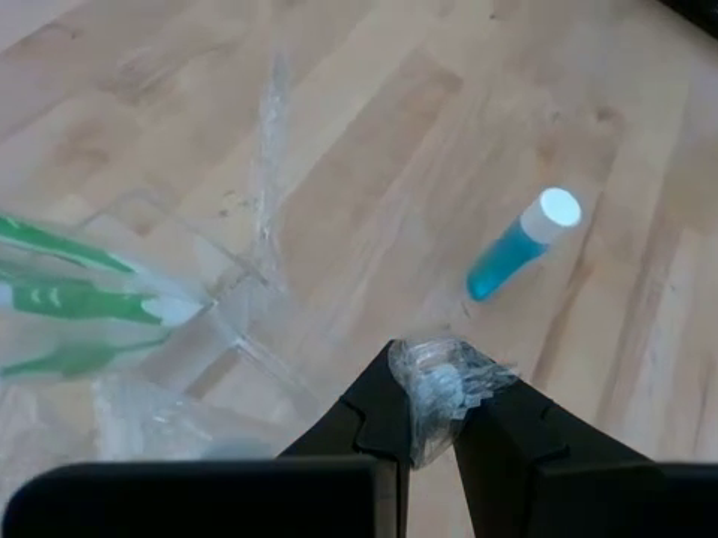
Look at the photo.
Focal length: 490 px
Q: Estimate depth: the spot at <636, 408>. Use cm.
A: 30.7 centimetres
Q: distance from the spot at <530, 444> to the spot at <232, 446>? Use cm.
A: 21.5 centimetres
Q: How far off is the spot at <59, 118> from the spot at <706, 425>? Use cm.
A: 46.0 centimetres
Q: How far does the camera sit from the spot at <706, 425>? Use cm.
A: 31.5 centimetres
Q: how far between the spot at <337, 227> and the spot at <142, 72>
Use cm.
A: 16.3 centimetres
